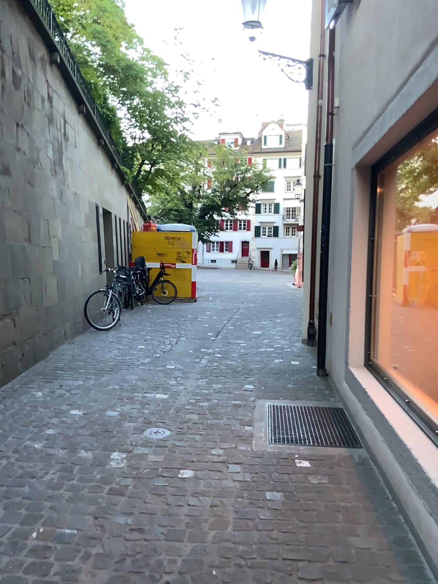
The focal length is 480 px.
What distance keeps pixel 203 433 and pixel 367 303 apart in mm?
1766

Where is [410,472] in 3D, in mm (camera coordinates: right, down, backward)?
(909, 881, -2283)

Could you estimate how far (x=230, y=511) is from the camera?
2.46 meters

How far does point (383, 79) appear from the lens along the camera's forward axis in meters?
2.93

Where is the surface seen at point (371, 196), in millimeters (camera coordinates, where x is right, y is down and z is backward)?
(1271, -739, -3998)

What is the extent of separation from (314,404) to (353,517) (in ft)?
6.33

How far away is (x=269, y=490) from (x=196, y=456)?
0.62m

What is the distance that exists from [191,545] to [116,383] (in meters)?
2.76

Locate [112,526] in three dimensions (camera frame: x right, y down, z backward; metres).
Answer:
(-0.51, 1.15, -2.31)

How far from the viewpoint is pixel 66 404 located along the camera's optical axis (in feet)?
13.3

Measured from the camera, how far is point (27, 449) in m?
3.15

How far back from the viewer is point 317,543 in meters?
2.18

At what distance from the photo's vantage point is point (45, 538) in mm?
2189

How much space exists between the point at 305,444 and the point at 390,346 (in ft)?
2.91

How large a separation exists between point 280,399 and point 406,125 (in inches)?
105

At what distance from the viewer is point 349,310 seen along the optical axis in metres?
4.17

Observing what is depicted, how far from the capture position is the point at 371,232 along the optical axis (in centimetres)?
403

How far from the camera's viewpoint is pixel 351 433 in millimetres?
3656
